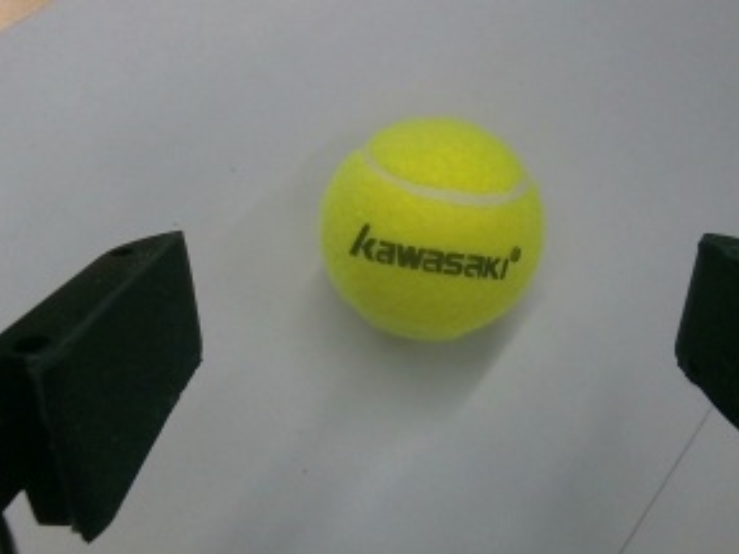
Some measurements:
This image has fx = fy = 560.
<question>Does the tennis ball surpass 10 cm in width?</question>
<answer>no</answer>
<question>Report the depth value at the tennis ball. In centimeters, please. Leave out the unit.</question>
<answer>14</answer>
